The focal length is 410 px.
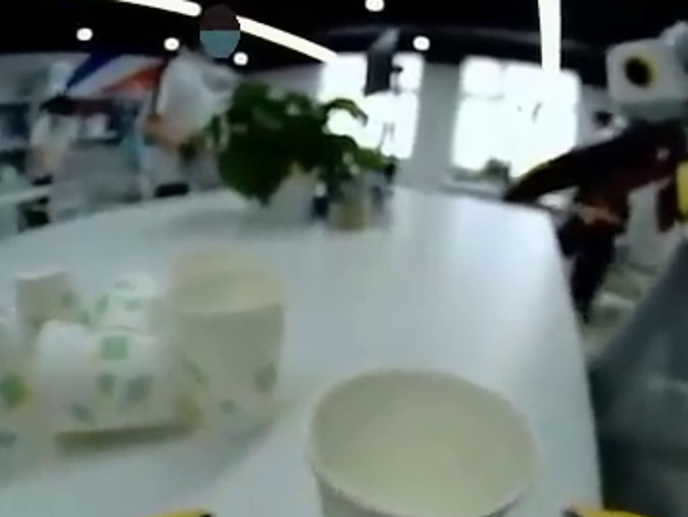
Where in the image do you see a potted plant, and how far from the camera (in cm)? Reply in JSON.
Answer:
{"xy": [289, 148], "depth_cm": 75.7}

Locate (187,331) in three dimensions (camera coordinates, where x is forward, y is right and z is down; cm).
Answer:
(19.3, -7.9, 3.4)

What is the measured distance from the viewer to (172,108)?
4.481ft

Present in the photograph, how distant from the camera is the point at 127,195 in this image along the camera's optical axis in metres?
2.523

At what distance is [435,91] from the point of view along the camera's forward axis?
495.0 centimetres

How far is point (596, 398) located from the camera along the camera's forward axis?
30.0 centimetres

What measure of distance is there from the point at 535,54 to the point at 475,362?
5270mm

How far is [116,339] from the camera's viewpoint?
0.202 metres

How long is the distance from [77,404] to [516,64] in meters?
5.436

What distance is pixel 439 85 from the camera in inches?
193.54

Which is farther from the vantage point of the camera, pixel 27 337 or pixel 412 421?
pixel 27 337

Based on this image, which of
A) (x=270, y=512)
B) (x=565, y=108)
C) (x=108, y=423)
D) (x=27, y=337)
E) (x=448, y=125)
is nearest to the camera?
(x=270, y=512)

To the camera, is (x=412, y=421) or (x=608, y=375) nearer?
(x=412, y=421)

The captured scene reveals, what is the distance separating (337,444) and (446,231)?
2.742 feet

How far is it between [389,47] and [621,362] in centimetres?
206.1

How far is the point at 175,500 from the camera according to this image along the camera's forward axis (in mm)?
164

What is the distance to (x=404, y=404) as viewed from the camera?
138 millimetres

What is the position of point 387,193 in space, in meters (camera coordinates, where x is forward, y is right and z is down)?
(0.881, 0.092, -0.143)
